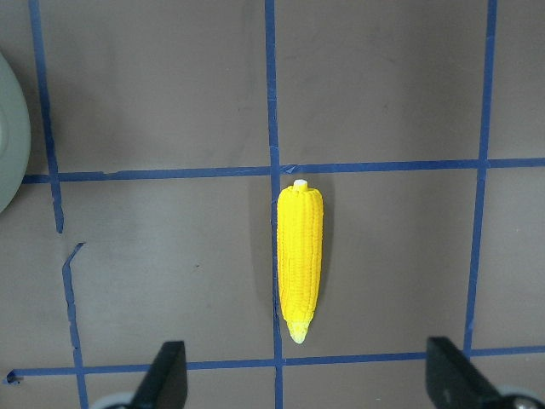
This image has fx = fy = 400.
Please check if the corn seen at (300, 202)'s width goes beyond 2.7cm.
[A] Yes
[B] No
A
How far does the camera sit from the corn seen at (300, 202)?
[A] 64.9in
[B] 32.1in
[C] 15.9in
C
